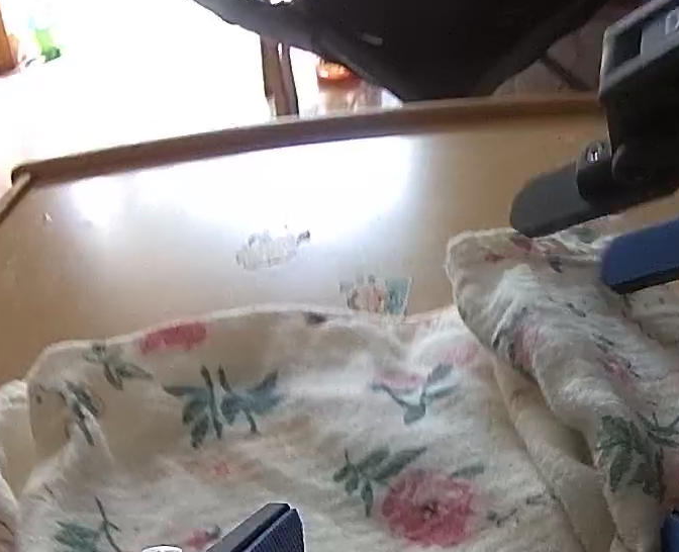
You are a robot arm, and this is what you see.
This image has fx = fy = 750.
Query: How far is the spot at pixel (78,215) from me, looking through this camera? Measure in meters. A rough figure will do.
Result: approx. 0.43 m
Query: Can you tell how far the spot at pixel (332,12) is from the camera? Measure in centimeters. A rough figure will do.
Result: approx. 94 cm
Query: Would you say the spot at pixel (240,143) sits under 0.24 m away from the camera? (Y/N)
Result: N
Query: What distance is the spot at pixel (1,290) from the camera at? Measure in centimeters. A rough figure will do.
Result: approx. 37 cm
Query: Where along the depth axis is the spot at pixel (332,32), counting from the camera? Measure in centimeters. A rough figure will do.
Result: approx. 94 cm
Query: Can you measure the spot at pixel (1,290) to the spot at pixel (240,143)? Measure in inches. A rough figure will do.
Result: approx. 7 in
